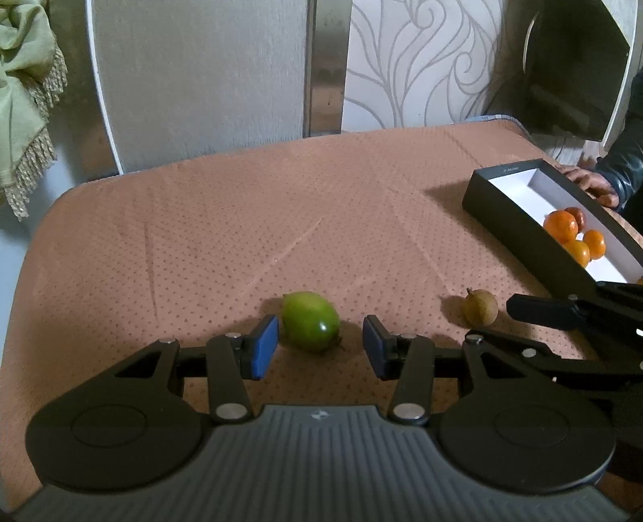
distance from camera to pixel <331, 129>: 0.43 m
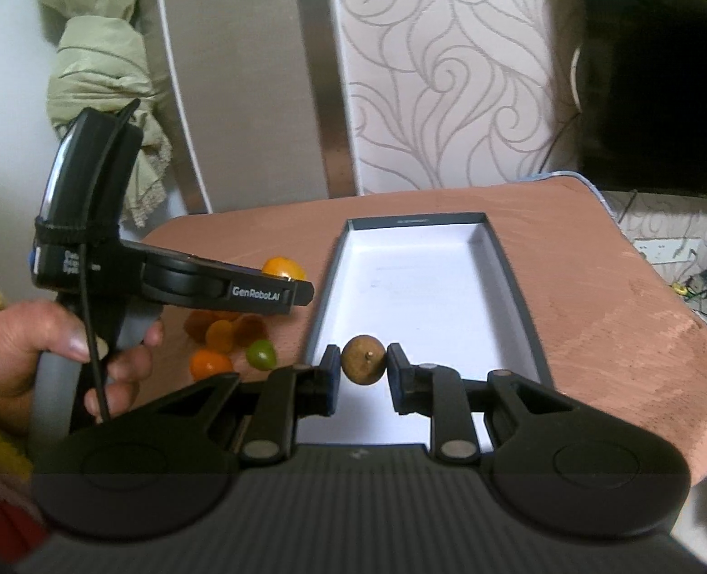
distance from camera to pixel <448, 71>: 0.53 m
